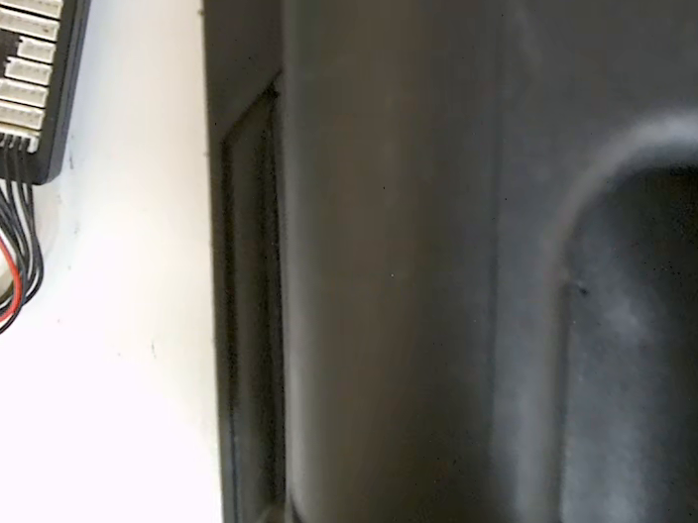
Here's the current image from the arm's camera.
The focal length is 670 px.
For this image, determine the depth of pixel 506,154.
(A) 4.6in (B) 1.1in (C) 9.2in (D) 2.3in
D
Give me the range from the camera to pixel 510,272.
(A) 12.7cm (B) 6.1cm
B
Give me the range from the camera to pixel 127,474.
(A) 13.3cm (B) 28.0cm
B
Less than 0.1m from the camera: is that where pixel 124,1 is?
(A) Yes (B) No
B
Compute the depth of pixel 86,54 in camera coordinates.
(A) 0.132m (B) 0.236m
B
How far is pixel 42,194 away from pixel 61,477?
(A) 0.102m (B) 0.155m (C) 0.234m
A
